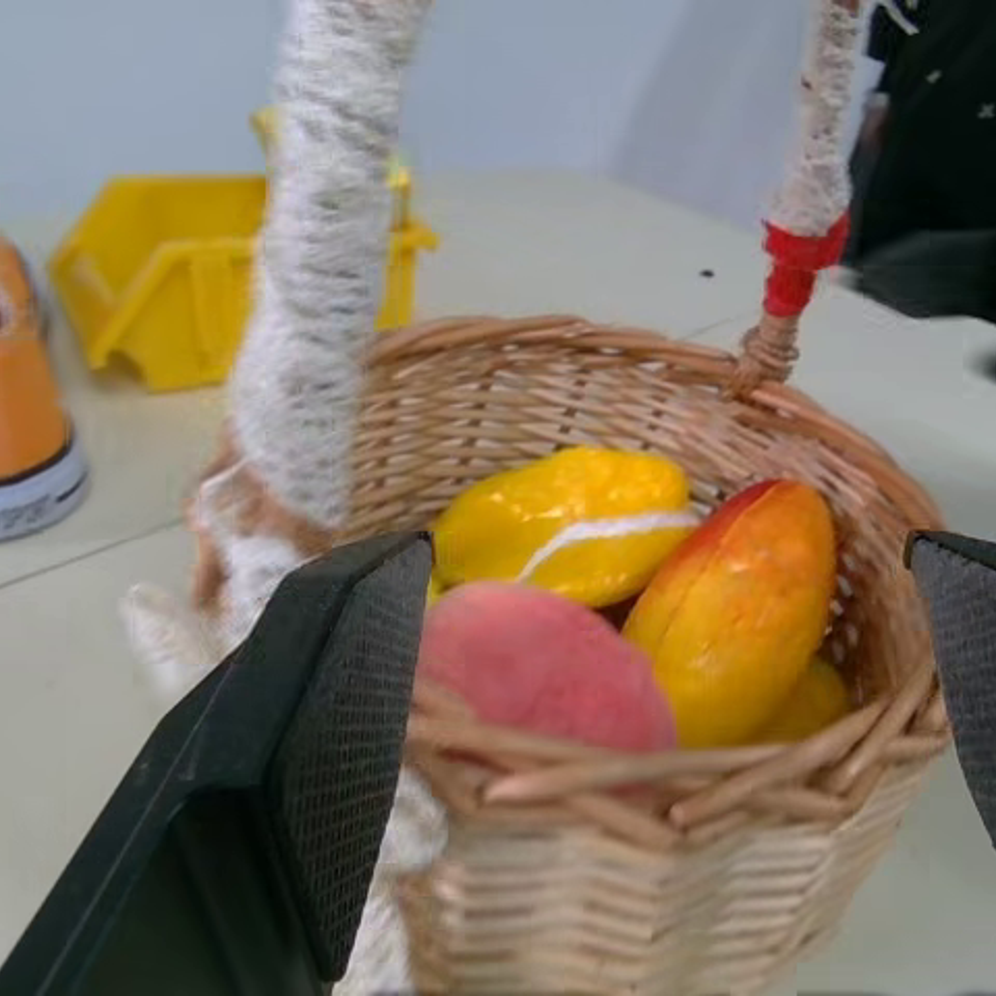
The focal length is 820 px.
- Set the gripper width for the mango located at <729, 621>: how wide is it, in cm?
- 4.9 centimeters.
- Tell me how far into the scene the mango located at <729, 621> sits, measured from the camera. (Unit: cm)
- 21.8 centimeters.
